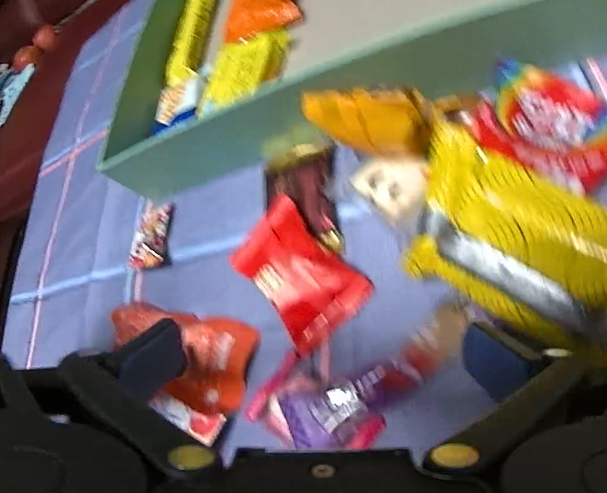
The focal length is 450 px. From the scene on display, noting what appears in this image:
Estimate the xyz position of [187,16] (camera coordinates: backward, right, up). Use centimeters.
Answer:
(-38.1, -11.3, 21.8)

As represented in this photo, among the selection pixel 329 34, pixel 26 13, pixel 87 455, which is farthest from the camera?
pixel 26 13

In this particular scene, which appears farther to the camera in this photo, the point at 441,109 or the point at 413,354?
the point at 441,109

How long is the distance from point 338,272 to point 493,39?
0.447 ft

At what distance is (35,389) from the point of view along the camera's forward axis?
7.6cm

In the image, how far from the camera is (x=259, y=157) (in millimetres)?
279

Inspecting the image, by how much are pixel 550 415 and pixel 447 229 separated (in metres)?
0.107

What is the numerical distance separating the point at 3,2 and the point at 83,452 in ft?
5.516

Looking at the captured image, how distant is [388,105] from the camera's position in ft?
0.574

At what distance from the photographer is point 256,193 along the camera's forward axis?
281 millimetres

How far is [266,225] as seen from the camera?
0.808 feet

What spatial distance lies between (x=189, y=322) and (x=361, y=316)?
109 millimetres

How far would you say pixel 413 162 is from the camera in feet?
0.683

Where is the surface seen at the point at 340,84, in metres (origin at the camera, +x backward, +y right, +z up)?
(-0.217, 0.018, 0.082)

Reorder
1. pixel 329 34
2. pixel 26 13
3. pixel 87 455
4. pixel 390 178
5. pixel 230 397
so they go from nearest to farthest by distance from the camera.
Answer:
1. pixel 87 455
2. pixel 390 178
3. pixel 230 397
4. pixel 329 34
5. pixel 26 13

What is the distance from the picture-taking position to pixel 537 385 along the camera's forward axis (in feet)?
0.239

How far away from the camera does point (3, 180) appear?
0.890 m

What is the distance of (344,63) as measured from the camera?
202 mm

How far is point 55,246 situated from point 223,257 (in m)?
0.240

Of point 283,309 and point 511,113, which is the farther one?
point 283,309

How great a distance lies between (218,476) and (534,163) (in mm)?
167

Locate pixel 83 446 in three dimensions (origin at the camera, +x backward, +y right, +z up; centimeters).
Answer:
(-5.6, -3.2, -3.0)

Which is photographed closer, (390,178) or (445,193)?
(445,193)
